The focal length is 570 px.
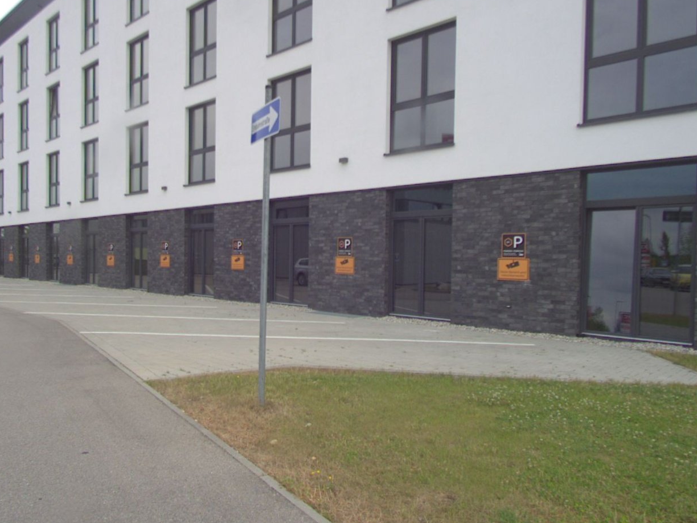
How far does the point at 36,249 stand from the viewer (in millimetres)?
27058

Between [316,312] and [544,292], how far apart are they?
5630mm

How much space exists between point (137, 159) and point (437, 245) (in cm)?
1307

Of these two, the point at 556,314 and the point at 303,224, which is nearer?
the point at 556,314

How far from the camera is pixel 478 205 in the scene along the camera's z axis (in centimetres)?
1168

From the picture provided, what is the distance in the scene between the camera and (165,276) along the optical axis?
19006 millimetres

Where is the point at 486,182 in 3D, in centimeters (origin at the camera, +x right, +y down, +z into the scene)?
(262, -149, 1159)

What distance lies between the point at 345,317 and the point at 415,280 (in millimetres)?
1859

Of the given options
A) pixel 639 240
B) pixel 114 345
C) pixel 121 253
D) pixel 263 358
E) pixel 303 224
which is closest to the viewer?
pixel 263 358

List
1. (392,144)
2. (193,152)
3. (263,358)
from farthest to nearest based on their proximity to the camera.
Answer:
1. (193,152)
2. (392,144)
3. (263,358)

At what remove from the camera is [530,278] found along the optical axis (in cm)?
1103

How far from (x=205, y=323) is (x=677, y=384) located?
859 cm

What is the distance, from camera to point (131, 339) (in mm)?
9560

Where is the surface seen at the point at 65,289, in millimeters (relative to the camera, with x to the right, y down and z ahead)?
(-12909, 1226, 24456)

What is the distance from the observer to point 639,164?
32.9 ft

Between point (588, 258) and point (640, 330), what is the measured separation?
4.60 ft

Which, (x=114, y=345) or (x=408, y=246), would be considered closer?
(x=114, y=345)

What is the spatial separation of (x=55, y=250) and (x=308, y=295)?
55.3 feet

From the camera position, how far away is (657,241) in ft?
33.4

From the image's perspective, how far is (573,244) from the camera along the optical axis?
416 inches

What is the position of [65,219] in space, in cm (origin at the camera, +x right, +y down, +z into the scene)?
(-1301, -189, 2467)

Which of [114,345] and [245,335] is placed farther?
[245,335]

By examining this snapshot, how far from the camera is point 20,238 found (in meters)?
29.0
